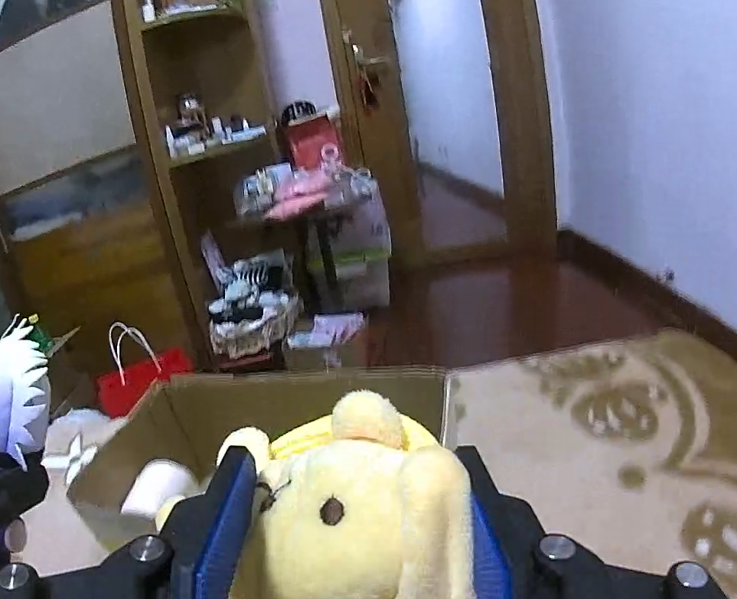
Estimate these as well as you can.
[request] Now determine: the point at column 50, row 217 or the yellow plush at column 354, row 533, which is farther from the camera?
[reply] the point at column 50, row 217
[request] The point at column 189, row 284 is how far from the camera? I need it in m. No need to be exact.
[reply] about 1.4 m
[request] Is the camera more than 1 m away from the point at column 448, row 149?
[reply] yes
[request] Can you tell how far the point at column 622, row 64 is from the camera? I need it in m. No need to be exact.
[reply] about 1.4 m
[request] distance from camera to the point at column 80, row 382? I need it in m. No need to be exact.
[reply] about 1.2 m
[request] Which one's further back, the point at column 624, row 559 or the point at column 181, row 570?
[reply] the point at column 624, row 559
